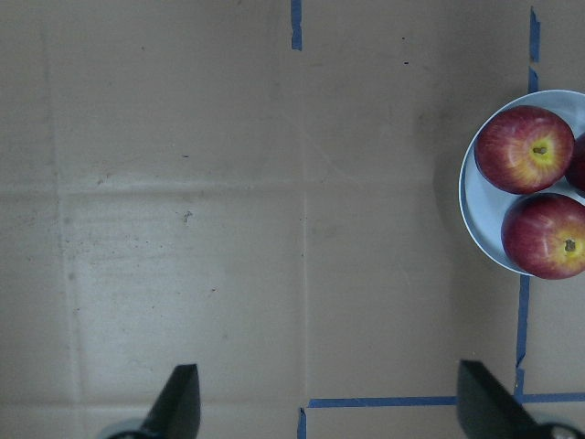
Q: I'm wondering how far pixel (x=473, y=418) is from pixel (x=219, y=400). Measure in cm.
A: Approximately 38.1 cm.
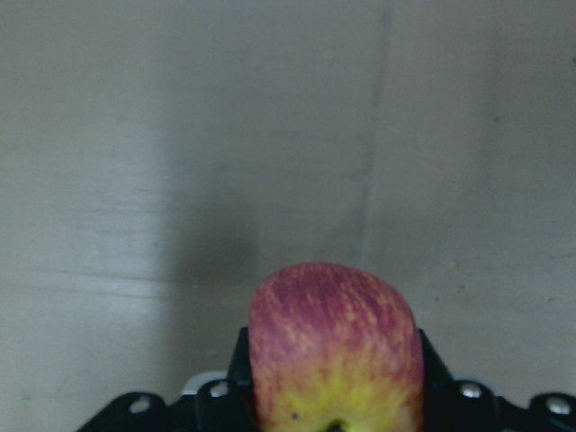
Q: I'm wondering how far pixel (x=11, y=65) is from pixel (x=365, y=177). Measure in cm.
A: Approximately 20.8 cm.
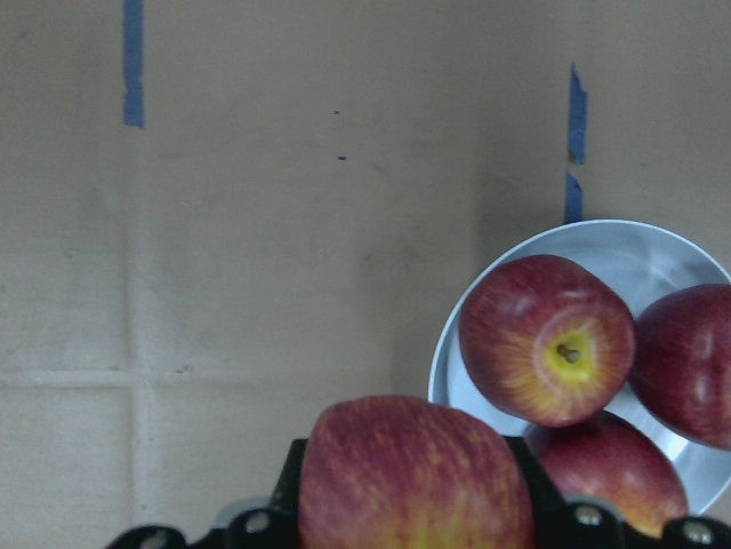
Q: I'm wondering how far pixel (x=30, y=507) is from pixel (x=173, y=85). Measure in cm.
A: Approximately 24.2 cm.
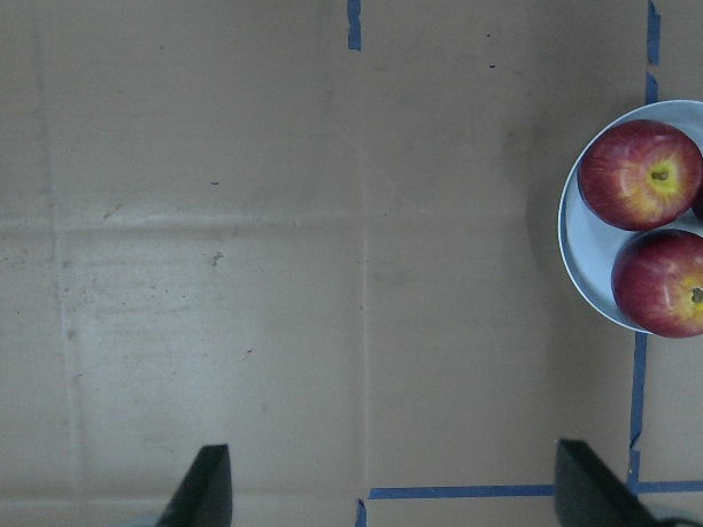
Q: I'm wondering how far pixel (x=372, y=262) is from pixel (x=450, y=130). Measure in cm.
A: Approximately 12.4 cm.
